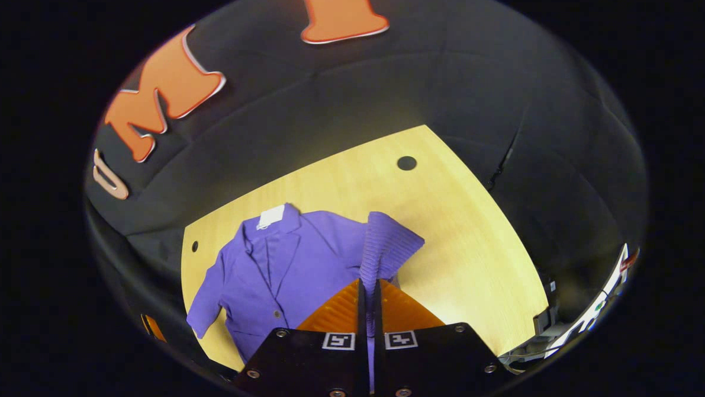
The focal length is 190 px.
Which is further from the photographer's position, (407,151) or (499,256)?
(407,151)

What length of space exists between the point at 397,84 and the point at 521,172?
0.698 m

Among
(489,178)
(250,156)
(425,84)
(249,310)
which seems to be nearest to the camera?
(249,310)

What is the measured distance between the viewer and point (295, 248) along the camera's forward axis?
0.424 metres

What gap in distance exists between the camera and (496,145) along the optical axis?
574 millimetres

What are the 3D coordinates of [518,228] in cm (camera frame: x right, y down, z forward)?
(92.4, 18.4, 75.7)

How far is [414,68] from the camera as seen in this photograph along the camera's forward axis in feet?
1.086

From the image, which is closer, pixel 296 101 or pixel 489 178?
pixel 296 101

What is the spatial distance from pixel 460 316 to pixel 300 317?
31.8cm

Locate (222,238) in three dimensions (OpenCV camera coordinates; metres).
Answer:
(-0.445, 0.150, 0.530)

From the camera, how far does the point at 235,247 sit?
473mm

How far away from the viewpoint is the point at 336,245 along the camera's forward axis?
0.411 m

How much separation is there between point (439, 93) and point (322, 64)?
0.340 meters

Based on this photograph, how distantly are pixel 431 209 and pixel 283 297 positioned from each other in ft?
1.308

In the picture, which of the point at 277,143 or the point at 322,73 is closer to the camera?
the point at 322,73

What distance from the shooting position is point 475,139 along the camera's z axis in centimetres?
57.8

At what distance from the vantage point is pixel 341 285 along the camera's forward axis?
34.4cm

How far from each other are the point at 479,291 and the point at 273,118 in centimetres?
59.3

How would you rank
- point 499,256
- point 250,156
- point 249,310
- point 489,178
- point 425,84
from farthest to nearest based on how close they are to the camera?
point 489,178 → point 250,156 → point 425,84 → point 249,310 → point 499,256

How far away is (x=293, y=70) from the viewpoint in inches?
10.68

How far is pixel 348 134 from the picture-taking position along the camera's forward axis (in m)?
0.524

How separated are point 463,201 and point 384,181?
206 millimetres

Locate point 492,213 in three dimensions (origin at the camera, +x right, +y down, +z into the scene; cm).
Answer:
(31.6, 3.7, 34.9)
